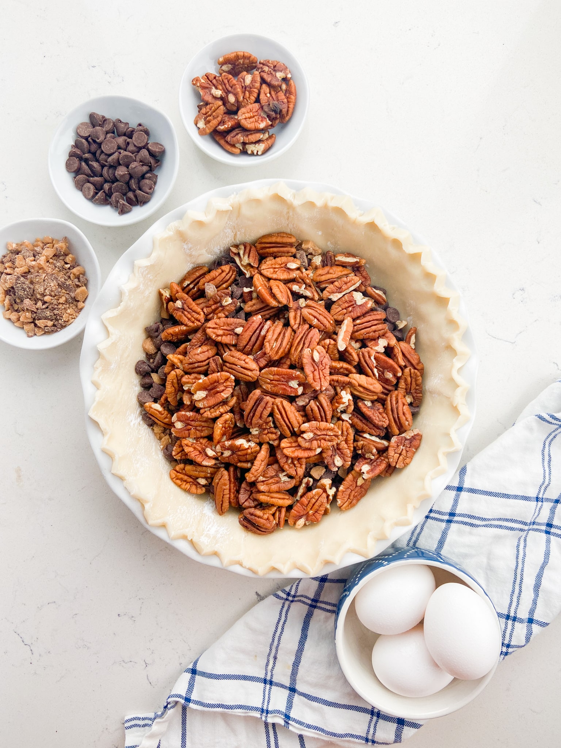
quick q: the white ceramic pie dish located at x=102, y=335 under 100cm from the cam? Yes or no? yes
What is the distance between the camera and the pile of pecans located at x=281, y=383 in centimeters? about 43.8cm
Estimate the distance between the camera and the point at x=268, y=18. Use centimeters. about 51.8cm
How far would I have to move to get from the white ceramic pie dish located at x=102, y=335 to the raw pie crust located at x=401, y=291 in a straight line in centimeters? about 19.7cm
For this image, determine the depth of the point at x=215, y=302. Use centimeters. about 45.1cm
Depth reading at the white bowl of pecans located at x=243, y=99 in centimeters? about 49.1cm
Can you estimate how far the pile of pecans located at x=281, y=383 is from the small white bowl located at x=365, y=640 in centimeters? about 19.2cm
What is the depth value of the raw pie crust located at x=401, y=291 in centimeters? about 46.3cm
